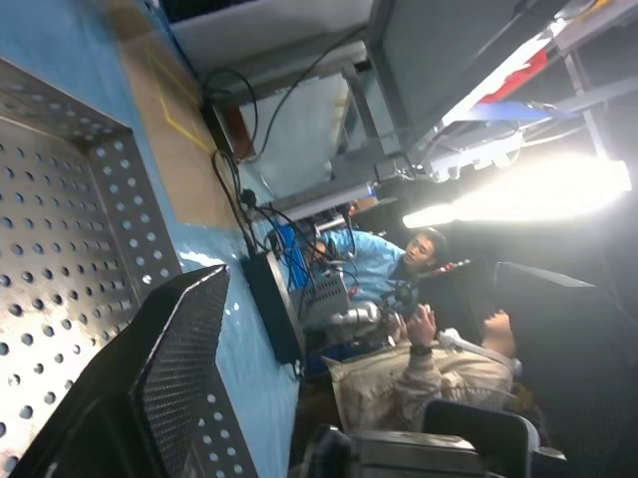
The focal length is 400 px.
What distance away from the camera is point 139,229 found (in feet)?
0.95

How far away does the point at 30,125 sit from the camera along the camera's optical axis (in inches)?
9.01

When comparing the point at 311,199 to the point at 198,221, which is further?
the point at 311,199

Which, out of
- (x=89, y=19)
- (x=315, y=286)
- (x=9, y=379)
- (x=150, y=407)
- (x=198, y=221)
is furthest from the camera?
(x=315, y=286)

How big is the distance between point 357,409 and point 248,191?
643 mm

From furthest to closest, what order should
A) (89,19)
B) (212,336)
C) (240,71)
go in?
(240,71)
(89,19)
(212,336)

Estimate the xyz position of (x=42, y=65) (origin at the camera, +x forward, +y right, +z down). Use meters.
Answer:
(0.263, -0.194, -0.126)

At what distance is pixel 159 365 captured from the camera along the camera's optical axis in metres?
0.07

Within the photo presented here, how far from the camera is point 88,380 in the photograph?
0.06 m

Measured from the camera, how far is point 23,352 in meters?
0.17

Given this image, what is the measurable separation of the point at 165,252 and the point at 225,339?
192mm

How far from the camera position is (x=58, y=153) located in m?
0.25

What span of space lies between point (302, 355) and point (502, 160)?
76.3cm

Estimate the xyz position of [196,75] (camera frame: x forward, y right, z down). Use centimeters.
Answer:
(83.3, -27.0, -37.2)

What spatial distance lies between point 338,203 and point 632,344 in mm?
808

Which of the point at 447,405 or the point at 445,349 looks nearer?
the point at 447,405

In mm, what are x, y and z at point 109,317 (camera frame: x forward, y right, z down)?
(248, -137, 47)

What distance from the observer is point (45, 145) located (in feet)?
0.79

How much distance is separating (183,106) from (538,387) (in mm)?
688

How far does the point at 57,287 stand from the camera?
210 millimetres

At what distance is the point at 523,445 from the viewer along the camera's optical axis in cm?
16.2

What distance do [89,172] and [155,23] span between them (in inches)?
19.60

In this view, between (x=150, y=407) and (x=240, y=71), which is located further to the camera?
(x=240, y=71)
